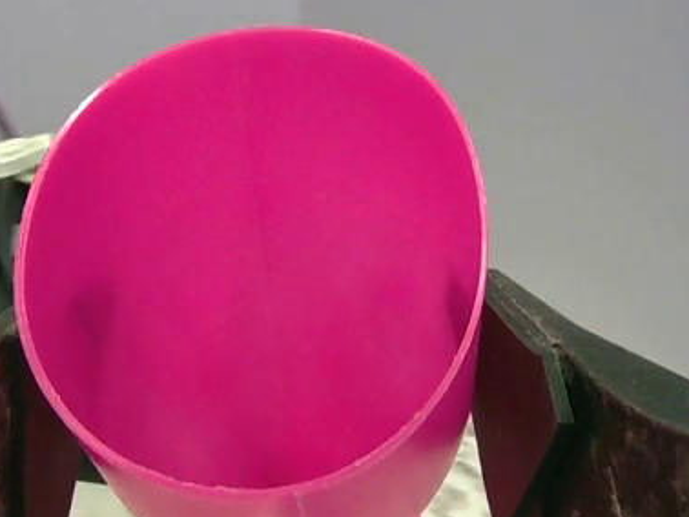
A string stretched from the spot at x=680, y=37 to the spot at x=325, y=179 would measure 57.3 centimetres.
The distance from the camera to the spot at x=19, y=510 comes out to 10.3 centimetres.
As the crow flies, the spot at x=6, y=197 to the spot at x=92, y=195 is 23.0 centimetres.
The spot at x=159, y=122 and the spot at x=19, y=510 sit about 6.9 centimetres from each other.
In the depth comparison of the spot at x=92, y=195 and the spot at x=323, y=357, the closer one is the spot at x=92, y=195.
